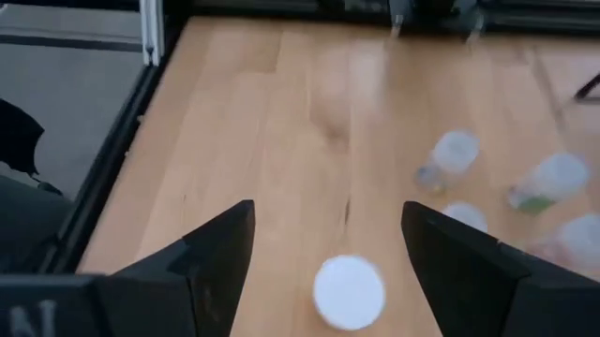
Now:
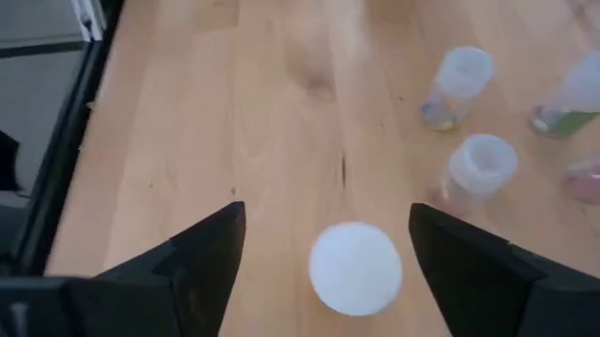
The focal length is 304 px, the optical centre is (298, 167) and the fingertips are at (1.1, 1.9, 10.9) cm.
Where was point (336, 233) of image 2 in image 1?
[337, 263]
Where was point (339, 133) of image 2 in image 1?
[348, 180]
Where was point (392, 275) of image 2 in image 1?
[377, 299]
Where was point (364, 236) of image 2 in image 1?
[359, 268]
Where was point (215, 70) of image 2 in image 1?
[250, 107]
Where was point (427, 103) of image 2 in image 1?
[423, 169]
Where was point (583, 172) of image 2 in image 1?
[540, 246]
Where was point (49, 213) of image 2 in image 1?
[92, 210]
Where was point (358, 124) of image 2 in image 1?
[365, 175]
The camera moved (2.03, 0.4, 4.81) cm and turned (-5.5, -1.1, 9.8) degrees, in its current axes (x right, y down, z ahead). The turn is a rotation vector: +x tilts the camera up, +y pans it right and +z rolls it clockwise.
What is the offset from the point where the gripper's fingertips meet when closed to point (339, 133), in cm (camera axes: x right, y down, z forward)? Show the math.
In image 1: (348, 180)
Lens distortion: small
Corrected for the turn = (348, 180) rotated by (5.5, 1.1, -9.8) degrees = (353, 142)
Shift in x = 353 - 339 = 14 px
Pixels from centre = 353 - 298 = 55 px
Depth = (focal length * move right - pixels from centre * move ahead) / shift = (304 * 2.03 - 55 * 4.81) / 14 = (617.12 - 264.55) / 14 = 352.57 / 14 = 25.2 cm
Right of the camera = (x - centre x) * depth / focal length = (339 - 298) * 25.2 / 304 = 3.4 cm
Down from the camera = (y - centre y) * depth / focal length = (133 - 167) * 25.2 / 304 = -2.8 cm
From the fingertips = (right, down, depth) - fingertips = (3.4, -2.8, 25.2) - (1.1, 1.9, 10.9) = (2.3, -4.7, 14.3) cm
Between the fingers? no
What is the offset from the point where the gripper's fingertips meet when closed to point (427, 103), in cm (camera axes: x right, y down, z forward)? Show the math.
In image 1: (423, 169)
Lens distortion: small, but there's too little parallax to triangulate reliably
Estimated depth ~ 24.8 cm
Right of the camera ~ 10.7 cm
Down from the camera ~ -5.3 cm
From the fingertips = (right, down, depth) - fingertips = (10.7, -5.3, 24.8) - (1.1, 1.9, 10.9) = (9.6, -7.2, 13.9) cm
Between the fingers? no
